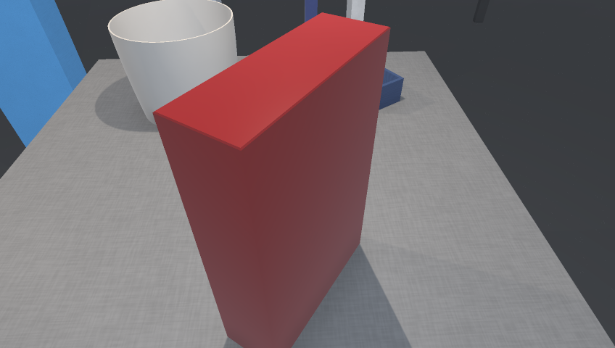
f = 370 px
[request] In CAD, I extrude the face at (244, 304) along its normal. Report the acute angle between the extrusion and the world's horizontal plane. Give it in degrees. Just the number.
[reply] 0
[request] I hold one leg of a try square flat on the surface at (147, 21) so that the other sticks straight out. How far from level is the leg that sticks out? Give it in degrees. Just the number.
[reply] 2
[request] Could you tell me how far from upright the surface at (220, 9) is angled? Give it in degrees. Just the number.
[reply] 1
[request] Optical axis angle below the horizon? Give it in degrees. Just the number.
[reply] 42
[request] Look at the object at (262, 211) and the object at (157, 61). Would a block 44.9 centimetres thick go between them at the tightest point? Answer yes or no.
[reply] no
